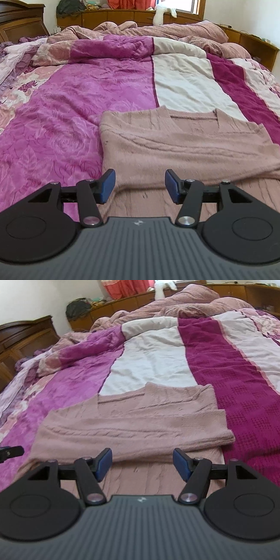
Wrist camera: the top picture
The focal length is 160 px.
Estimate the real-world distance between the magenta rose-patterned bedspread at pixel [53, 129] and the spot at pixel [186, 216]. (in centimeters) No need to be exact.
That's roughly 34 centimeters.
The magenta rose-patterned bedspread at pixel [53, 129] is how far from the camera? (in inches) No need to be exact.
Roughly 13 inches from the viewpoint.
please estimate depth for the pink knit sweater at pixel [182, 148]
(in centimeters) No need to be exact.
29 centimeters from the camera.
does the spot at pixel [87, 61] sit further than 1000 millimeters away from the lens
No
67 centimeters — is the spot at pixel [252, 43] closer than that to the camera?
No
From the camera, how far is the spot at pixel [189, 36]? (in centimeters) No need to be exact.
Approximately 76 centimeters.
